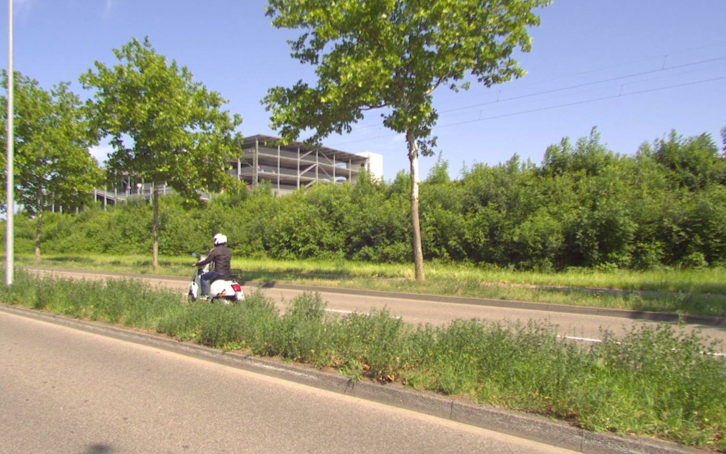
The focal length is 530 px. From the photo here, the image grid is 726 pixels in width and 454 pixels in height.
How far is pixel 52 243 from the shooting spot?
58519mm

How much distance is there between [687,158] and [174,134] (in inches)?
935

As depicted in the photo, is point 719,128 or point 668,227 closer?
point 668,227

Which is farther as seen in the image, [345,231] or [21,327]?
[345,231]

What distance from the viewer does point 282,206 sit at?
42388 mm

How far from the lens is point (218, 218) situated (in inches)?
1634

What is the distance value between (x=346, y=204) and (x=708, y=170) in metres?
20.1

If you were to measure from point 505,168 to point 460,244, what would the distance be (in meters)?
8.00

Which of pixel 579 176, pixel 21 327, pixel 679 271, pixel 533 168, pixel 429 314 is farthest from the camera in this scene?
pixel 533 168

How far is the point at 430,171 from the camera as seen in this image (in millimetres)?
35814

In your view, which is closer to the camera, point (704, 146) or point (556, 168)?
point (704, 146)

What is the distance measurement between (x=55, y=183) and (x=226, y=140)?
15.9 metres

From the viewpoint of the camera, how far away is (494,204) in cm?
2881

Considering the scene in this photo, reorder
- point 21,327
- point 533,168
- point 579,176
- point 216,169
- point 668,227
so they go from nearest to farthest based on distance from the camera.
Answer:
point 21,327, point 668,227, point 216,169, point 579,176, point 533,168

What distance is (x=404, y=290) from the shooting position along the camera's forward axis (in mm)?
14373

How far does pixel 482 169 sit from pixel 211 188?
1789 cm

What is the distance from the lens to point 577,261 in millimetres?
24077

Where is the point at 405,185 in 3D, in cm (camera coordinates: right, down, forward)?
(284, -277, 3666)

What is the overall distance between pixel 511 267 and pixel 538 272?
1866 mm

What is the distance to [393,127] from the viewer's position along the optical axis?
16596mm

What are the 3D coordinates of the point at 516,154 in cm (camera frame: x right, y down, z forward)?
(897, -419, 3199)

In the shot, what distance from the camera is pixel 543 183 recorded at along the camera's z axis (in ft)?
94.7

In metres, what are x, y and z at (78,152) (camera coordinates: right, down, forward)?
(-18.26, -4.66, 32.43)
